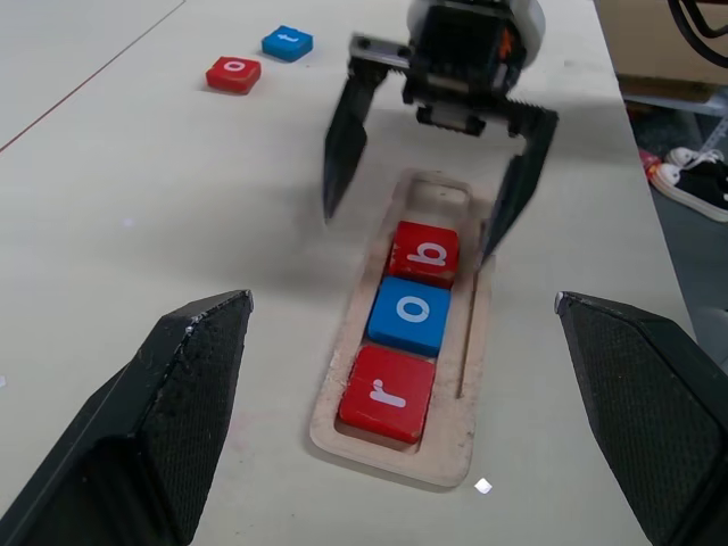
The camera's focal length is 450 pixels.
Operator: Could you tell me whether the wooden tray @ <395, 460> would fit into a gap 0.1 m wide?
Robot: yes
